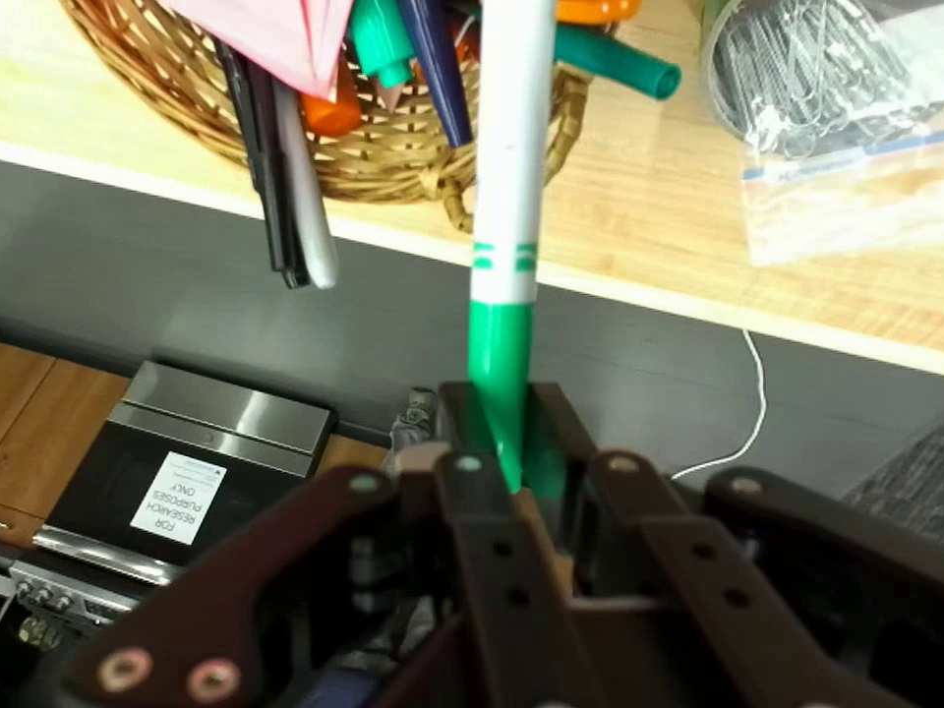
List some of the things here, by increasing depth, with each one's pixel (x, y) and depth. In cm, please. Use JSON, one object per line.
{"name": "green marker", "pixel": [598, 53], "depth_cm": 17.8}
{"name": "dark blue pen", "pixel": [424, 52], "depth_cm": 18.7}
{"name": "green marker", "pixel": [380, 37], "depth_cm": 18.8}
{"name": "black pen", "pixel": [250, 88], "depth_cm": 22.6}
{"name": "white pen", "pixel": [318, 247], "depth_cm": 23.6}
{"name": "orange marker", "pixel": [323, 117], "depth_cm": 23.9}
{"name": "wicker basket", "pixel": [403, 155], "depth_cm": 24.2}
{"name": "black pen", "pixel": [295, 274], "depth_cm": 24.5}
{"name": "stainless steel oven", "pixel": [185, 460], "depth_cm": 241.7}

